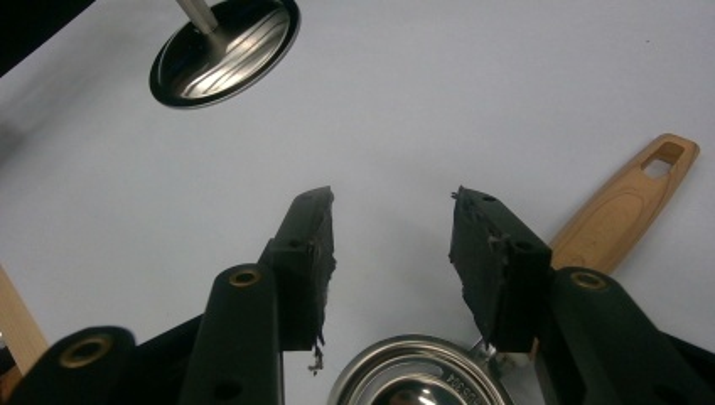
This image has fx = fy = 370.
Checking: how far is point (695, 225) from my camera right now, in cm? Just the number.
15.1

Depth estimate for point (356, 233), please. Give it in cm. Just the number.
19.4

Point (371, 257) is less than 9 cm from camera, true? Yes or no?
No.

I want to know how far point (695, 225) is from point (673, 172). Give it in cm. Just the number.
2.4

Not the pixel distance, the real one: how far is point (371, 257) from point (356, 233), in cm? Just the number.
1.6

